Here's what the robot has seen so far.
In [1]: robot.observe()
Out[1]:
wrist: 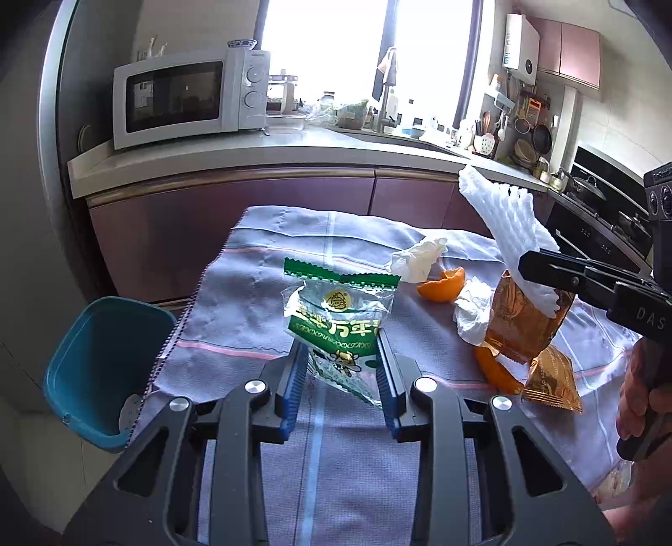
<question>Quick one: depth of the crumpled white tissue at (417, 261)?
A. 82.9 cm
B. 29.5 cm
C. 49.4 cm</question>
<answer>B</answer>
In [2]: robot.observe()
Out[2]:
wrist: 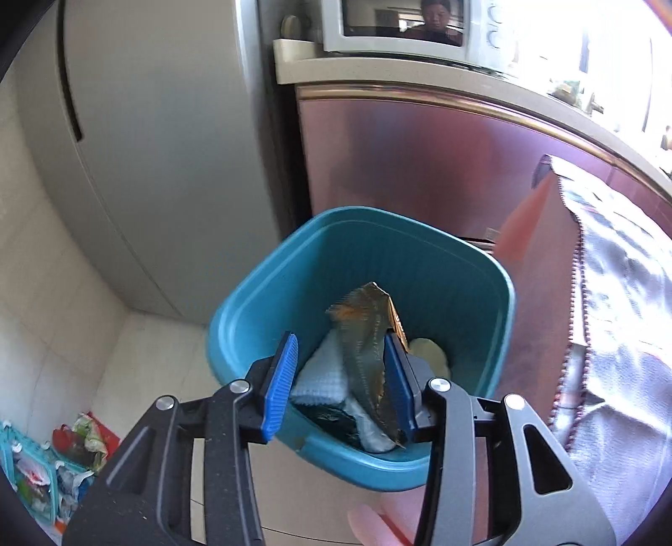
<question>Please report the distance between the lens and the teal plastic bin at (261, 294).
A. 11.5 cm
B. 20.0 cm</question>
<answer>B</answer>
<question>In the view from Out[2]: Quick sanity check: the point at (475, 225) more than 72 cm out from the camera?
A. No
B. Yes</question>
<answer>A</answer>
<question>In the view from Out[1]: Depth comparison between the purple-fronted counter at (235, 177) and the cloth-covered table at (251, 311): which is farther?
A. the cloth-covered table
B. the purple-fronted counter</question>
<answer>B</answer>
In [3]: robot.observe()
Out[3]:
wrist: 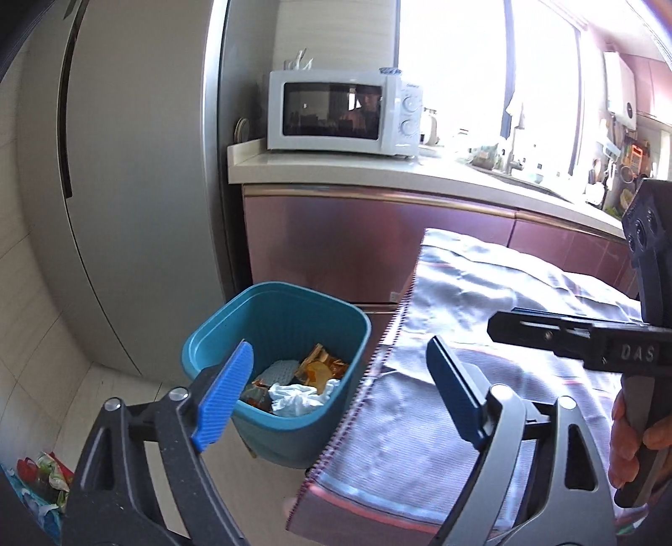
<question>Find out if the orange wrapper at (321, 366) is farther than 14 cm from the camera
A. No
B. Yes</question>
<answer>B</answer>
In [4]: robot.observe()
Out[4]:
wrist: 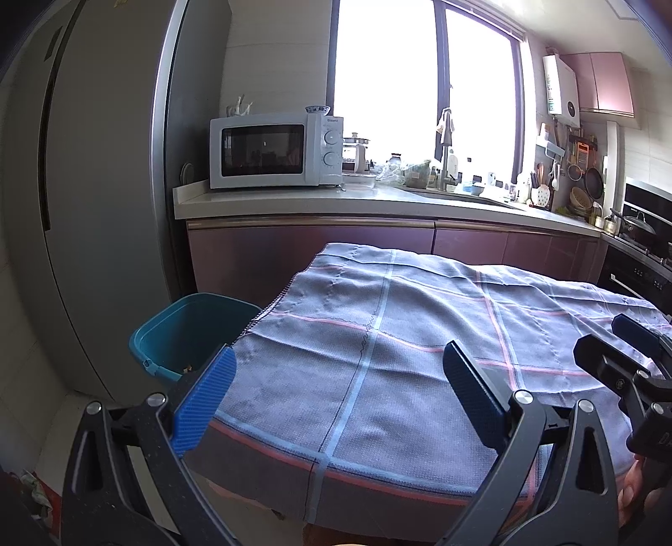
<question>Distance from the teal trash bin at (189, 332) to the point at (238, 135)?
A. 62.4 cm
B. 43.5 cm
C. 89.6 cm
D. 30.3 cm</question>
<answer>A</answer>
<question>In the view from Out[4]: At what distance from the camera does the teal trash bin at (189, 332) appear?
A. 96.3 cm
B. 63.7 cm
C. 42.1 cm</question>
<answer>C</answer>
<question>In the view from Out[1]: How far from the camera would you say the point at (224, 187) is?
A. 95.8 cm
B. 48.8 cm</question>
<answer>B</answer>
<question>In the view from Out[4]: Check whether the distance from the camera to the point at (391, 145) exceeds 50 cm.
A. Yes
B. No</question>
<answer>A</answer>
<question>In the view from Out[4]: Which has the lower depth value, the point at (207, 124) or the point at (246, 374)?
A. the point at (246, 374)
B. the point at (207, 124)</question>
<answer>A</answer>
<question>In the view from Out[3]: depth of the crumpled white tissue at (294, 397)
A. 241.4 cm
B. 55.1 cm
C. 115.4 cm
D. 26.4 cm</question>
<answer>D</answer>
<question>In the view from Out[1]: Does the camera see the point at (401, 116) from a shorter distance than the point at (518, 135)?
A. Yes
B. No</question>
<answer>A</answer>
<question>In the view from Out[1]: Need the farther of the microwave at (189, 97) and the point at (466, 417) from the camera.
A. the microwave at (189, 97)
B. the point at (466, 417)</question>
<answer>A</answer>
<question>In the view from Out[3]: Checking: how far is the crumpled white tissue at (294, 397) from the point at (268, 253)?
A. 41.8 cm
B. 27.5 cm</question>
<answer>A</answer>
